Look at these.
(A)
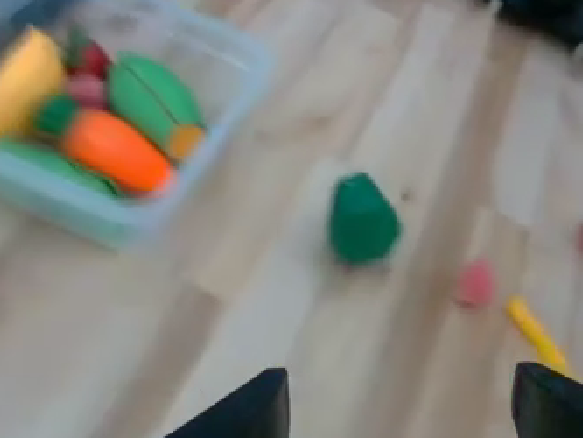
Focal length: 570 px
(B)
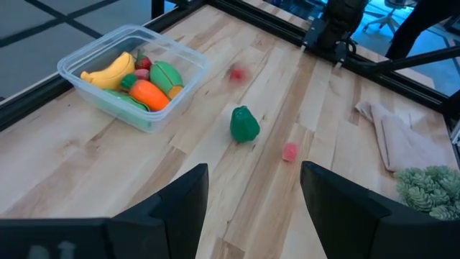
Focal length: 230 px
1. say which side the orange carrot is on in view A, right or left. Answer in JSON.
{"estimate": "left"}
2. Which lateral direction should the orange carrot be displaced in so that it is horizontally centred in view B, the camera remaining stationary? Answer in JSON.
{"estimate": "right"}
